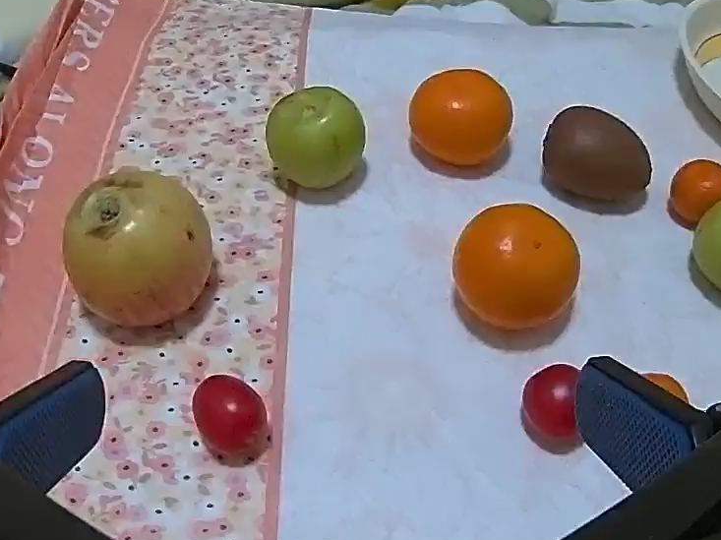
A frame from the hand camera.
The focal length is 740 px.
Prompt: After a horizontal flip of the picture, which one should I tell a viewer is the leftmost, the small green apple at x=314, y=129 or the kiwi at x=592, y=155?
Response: the kiwi

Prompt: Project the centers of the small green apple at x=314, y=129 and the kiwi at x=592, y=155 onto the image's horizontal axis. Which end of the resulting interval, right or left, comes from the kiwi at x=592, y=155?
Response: right

